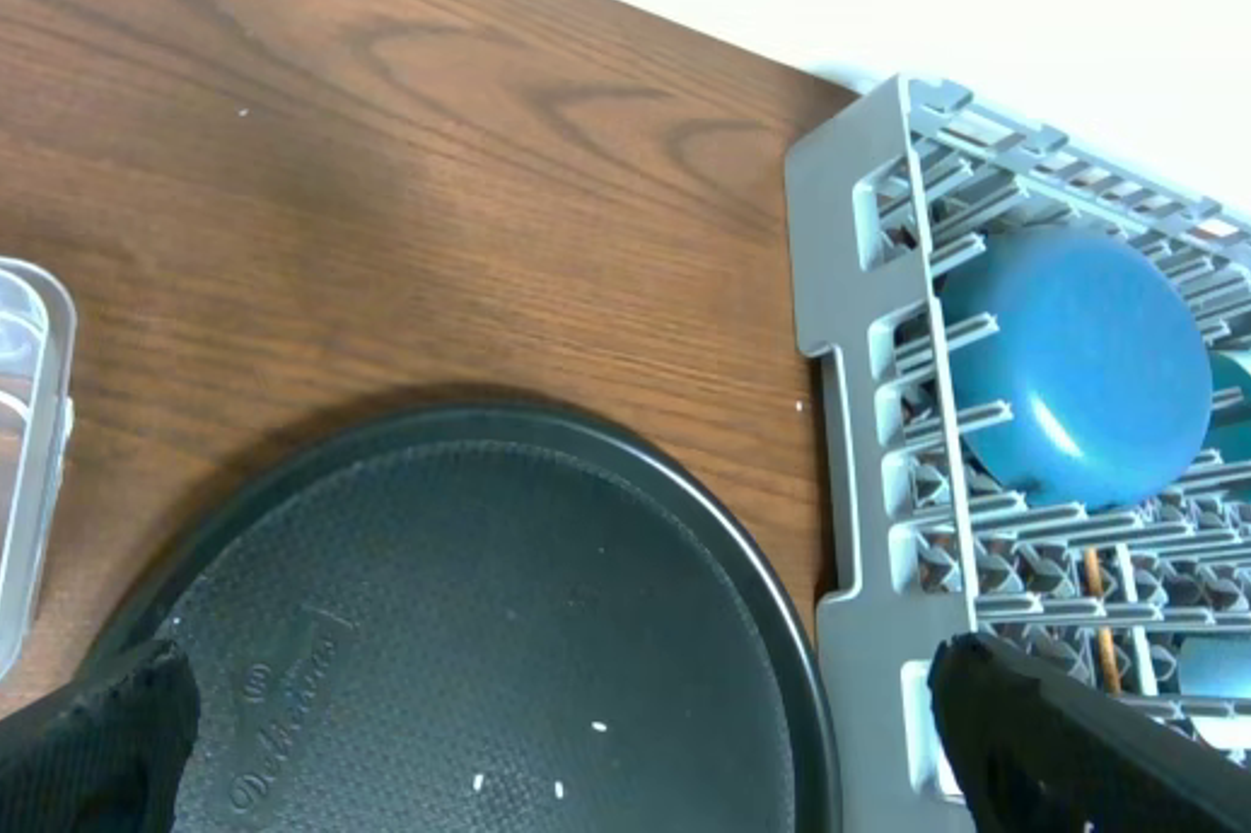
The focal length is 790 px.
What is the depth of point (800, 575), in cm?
45.8
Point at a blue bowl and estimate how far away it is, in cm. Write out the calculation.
Position in the image: (1090, 360)
Edges: (1060, 230), (1100, 507)
Size in pixels = sqrt((1100 - 1060)^2 + (507 - 230)^2) = 280 px
Actual size: about 17.4 cm
Distance = focal length * actual size / size in pixels = 790 * 17.4 / 280 = 49.1 cm
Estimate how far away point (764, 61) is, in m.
0.579
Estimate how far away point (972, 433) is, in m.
0.477
